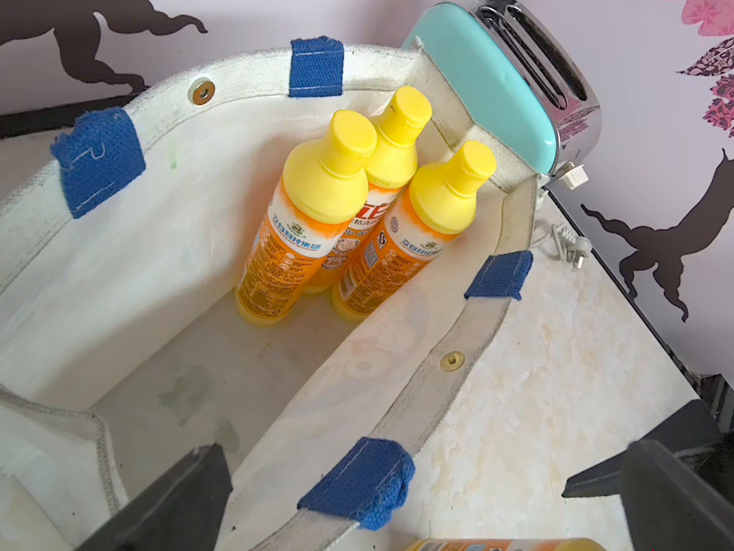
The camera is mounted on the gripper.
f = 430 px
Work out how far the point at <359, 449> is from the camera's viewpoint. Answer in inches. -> 8.4 in
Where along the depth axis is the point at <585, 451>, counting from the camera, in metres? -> 0.522 m
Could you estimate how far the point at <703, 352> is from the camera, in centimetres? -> 70.0 cm
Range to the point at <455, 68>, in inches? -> 19.2 in
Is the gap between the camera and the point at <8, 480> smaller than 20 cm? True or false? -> false
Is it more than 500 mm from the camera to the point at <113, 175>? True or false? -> false
